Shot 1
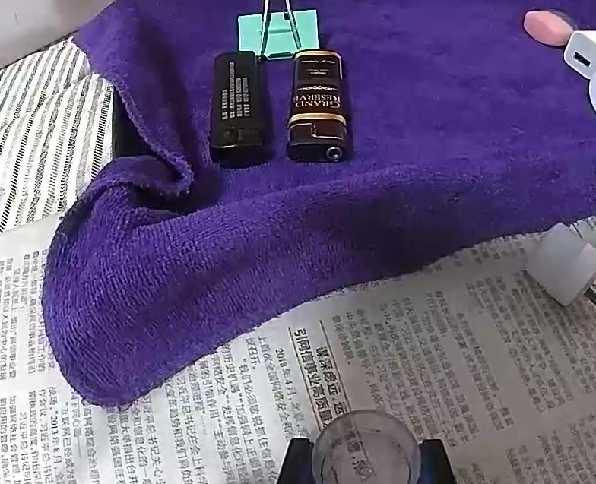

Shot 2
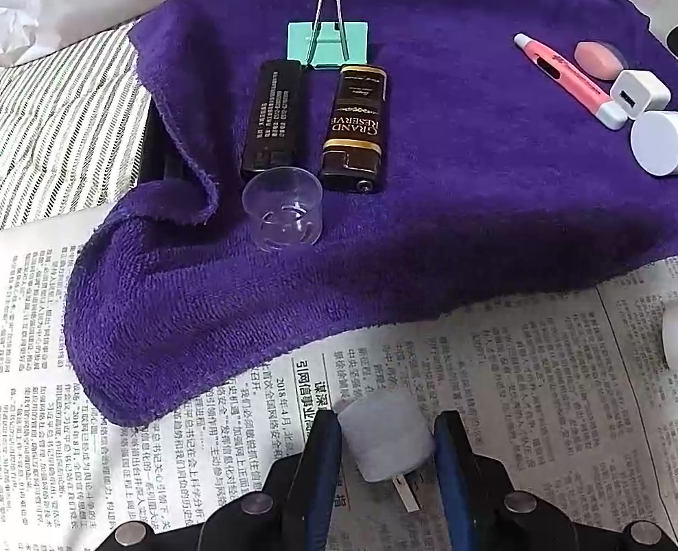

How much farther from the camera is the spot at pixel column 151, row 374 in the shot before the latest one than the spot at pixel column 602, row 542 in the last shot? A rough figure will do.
7 cm
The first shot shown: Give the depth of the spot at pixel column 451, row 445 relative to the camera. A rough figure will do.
12 cm
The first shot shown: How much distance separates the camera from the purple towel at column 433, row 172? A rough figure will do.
13 cm
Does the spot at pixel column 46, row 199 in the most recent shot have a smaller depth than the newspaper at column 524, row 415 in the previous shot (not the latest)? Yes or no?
no
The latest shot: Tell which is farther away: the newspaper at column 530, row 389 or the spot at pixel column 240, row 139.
the spot at pixel column 240, row 139
